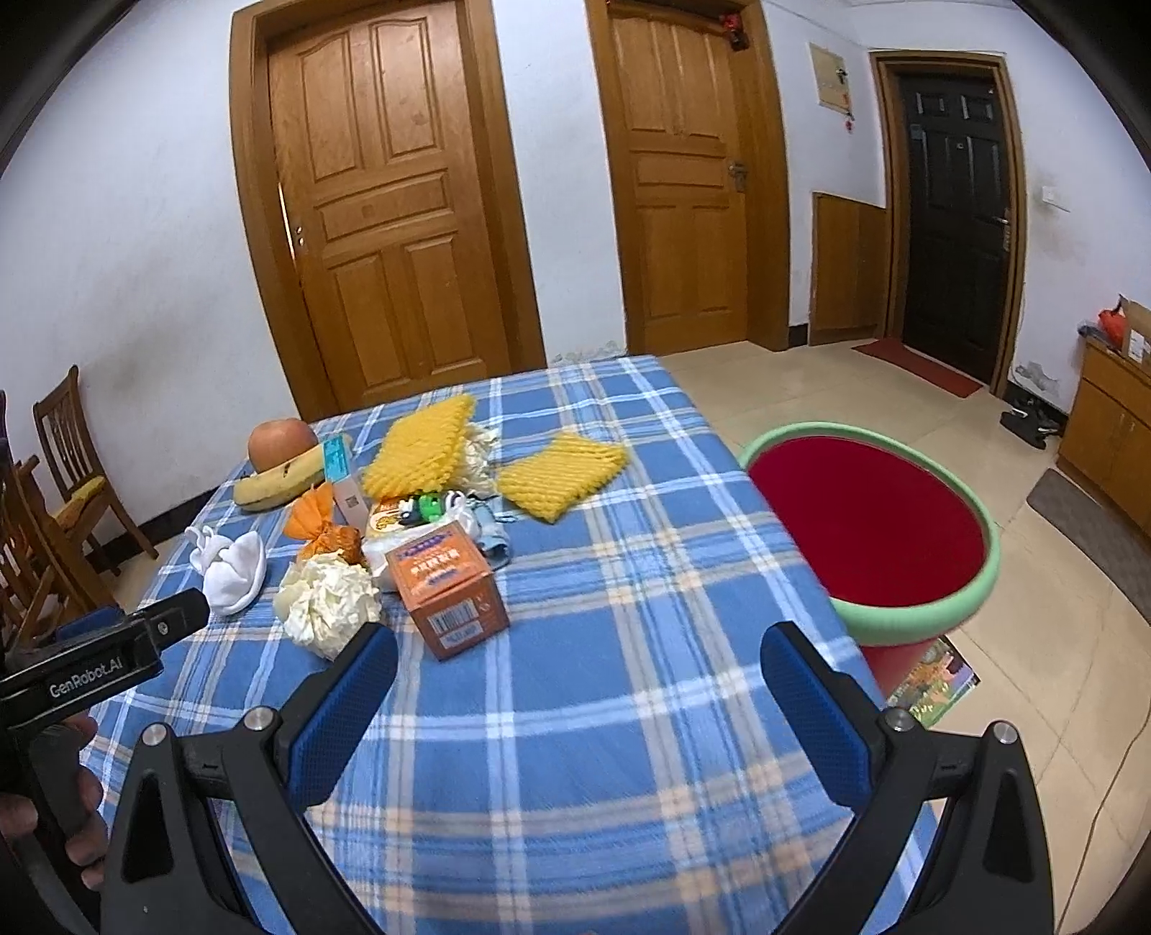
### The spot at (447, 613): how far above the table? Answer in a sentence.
The spot at (447, 613) is 1.2 inches above the table.

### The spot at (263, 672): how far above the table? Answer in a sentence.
Measured up from the table, the spot at (263, 672) is at 0.0 inches.

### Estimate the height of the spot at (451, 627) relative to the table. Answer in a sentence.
Measured up from the table, the spot at (451, 627) is at 0.8 inches.

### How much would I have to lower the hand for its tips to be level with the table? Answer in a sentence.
To bring its tips level with the table, the hand must descend 3.0 inches.

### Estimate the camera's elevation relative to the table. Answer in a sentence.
The camera is 7.2 inches above the table.

